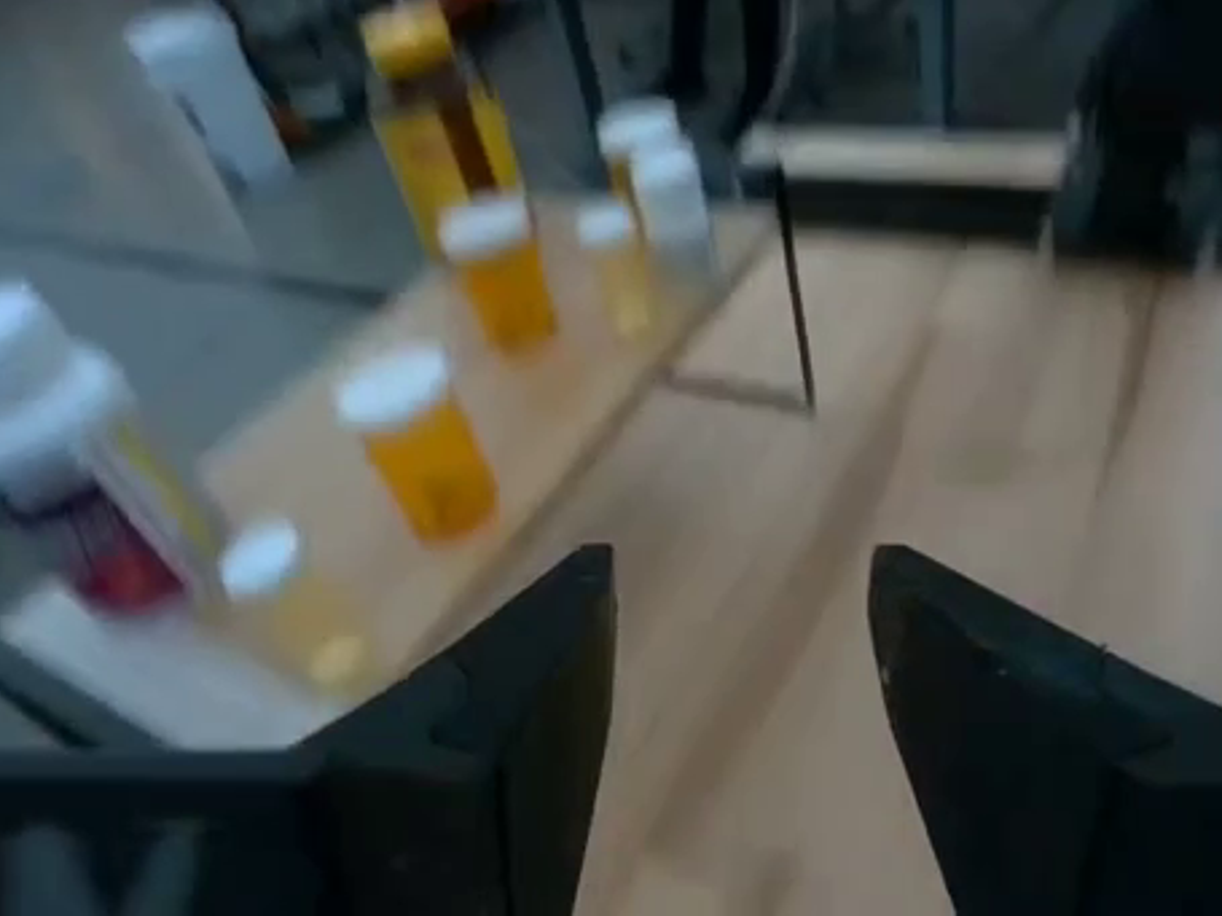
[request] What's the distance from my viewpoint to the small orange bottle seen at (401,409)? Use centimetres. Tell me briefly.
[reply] The camera sees the small orange bottle seen at (401,409) at a depth of 32.0 centimetres.
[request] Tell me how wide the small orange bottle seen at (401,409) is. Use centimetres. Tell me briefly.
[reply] For the small orange bottle seen at (401,409), the width is 4.0 centimetres.
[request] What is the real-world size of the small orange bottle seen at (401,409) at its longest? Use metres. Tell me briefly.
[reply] The estimated length of the small orange bottle seen at (401,409) is 0.077 metres.
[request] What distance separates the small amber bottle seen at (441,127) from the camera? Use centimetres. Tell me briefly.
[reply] The small amber bottle seen at (441,127) appears at a camera distance of 49.0 centimetres.
